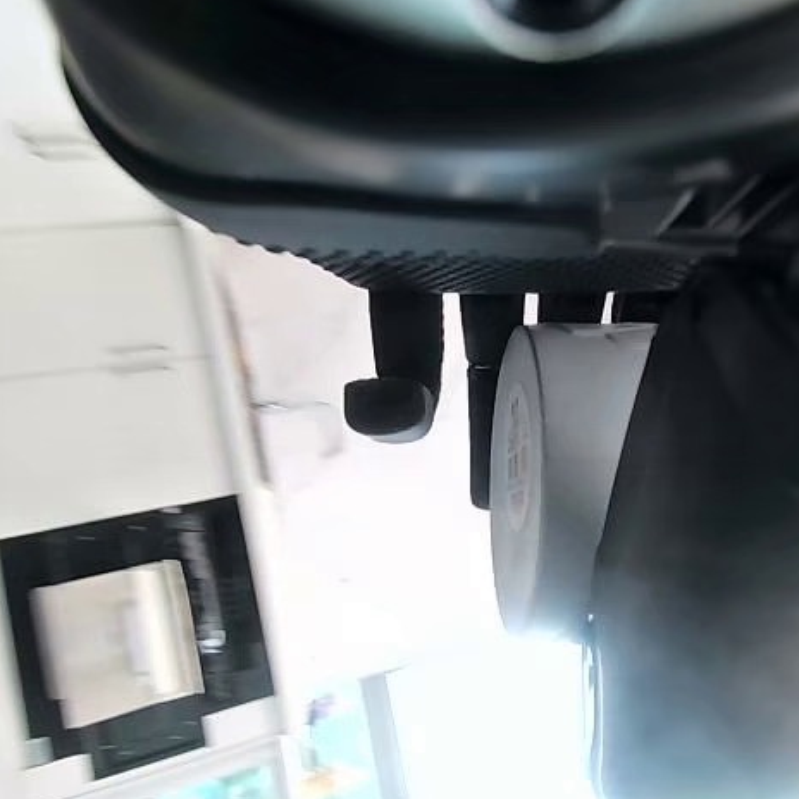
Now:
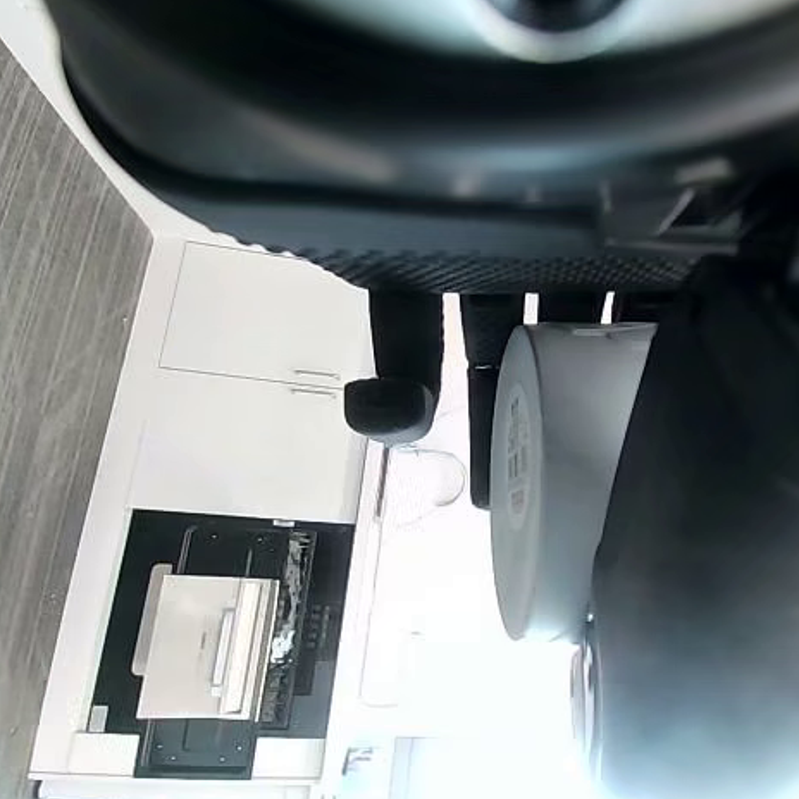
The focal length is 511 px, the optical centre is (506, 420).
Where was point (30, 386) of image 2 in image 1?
out of view
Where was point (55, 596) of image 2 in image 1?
out of view
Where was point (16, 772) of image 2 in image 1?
out of view
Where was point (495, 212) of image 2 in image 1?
on the gripper
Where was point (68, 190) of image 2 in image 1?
out of view
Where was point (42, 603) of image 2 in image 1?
out of view
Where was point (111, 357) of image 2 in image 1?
out of view
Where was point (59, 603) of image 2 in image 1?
out of view
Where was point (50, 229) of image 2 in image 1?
out of view
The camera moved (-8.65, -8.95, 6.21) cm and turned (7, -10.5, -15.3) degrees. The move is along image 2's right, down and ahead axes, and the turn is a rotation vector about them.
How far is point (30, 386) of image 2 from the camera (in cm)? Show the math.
Match in image 1: out of view, so can't triangulate
Depth ≈ 120.8 cm
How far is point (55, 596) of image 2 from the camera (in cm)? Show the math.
Match in image 1: out of view, so can't triangulate
Depth ≈ 136.0 cm
